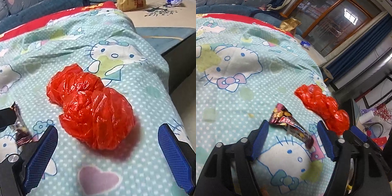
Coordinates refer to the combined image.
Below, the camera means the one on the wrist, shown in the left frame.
Query: In terms of distance to the camera, which is greater: the red bag at (92, 109) or the low table at (193, 13)?
Result: My answer is the low table.
Query: If I'm looking through this camera, how far away is the blanket at (130, 192), in mm?
Result: That's 109 mm.
Query: If I drew a straight line from the low table at (193, 13) to the blanket at (130, 192), how long would it be, in mm?
Result: Close to 1044 mm.
